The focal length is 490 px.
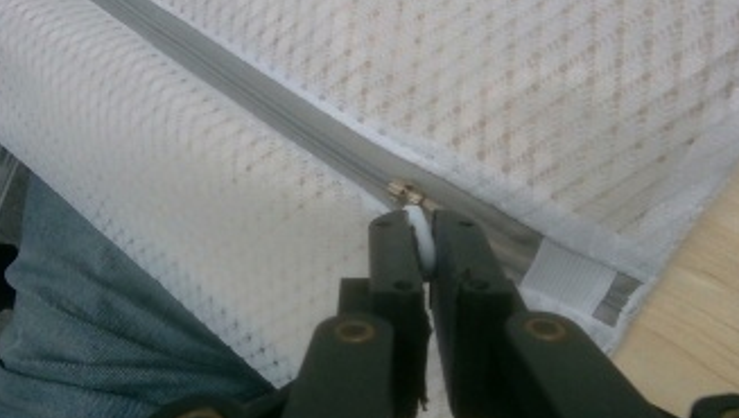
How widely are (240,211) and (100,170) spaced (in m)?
0.075

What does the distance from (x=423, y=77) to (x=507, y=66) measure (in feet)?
0.093

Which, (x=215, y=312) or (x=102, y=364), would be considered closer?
(x=215, y=312)

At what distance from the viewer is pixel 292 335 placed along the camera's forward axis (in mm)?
172

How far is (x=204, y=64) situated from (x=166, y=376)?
15.9 centimetres

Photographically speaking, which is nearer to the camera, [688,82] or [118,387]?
[688,82]

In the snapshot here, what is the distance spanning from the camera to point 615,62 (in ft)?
0.487

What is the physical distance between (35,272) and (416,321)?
28.6cm

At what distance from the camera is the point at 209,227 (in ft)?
0.621

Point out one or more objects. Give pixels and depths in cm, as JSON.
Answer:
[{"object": "brass slider", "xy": [405, 190], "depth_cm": 16.6}]

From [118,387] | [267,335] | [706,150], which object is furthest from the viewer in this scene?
[118,387]

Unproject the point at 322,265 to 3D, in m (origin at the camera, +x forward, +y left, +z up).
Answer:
(0.171, 0.016, -0.020)

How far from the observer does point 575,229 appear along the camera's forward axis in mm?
144

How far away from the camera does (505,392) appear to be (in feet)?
0.231

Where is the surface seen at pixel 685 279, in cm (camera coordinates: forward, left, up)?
(14.0, -9.1, -2.0)

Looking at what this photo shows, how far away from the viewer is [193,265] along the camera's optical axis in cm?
19.4

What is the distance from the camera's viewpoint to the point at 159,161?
0.196m

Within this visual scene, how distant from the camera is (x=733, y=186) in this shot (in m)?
0.137
